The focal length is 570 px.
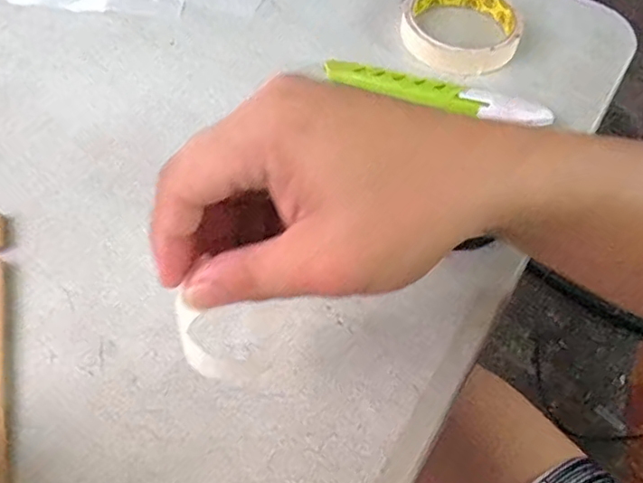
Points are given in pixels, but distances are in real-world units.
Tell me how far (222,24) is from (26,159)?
17.9 cm

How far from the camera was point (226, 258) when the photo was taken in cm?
21.4

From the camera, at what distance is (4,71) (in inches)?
16.26

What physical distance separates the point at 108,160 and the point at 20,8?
178mm

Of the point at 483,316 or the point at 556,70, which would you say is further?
the point at 556,70

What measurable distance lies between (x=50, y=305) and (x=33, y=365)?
0.034 metres

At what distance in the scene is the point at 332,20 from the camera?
462mm

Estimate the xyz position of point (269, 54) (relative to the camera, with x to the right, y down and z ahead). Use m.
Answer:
(-0.038, -0.139, 0.434)

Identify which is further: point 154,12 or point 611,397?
point 611,397

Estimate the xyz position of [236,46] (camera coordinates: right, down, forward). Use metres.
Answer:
(-0.063, -0.146, 0.440)

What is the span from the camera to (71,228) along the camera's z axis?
342mm

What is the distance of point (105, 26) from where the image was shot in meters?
0.445

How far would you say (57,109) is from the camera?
15.51 inches

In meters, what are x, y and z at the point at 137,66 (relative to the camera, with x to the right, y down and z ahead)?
(-0.130, -0.124, 0.420)

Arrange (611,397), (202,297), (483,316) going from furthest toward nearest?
(611,397) → (483,316) → (202,297)

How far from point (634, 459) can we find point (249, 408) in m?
1.006

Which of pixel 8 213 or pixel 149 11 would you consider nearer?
pixel 8 213

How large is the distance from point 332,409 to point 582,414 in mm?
972

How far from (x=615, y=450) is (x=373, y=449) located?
97.4 cm

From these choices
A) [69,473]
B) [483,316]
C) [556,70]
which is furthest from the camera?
[556,70]

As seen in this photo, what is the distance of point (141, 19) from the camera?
0.451m

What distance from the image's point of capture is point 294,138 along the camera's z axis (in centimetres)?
18.2

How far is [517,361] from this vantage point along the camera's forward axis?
113.0 centimetres
